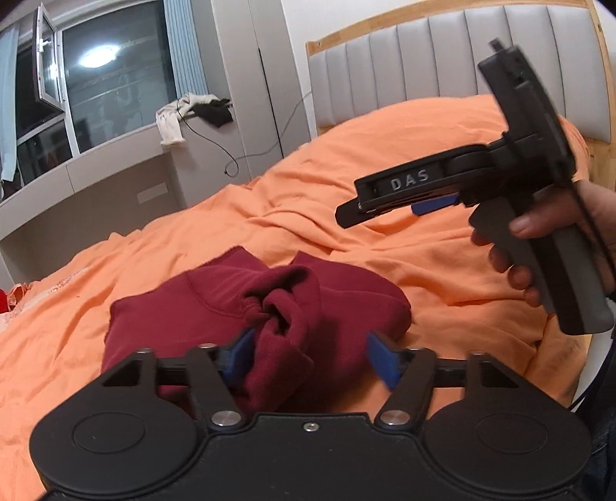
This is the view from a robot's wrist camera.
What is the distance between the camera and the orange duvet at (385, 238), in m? 0.42 metres
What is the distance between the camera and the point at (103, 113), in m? 1.73 metres
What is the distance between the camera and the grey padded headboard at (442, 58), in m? 0.77 metres
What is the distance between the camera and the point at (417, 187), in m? 0.16 metres
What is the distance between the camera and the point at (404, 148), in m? 0.52 metres
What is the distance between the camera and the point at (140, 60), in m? 1.74 metres
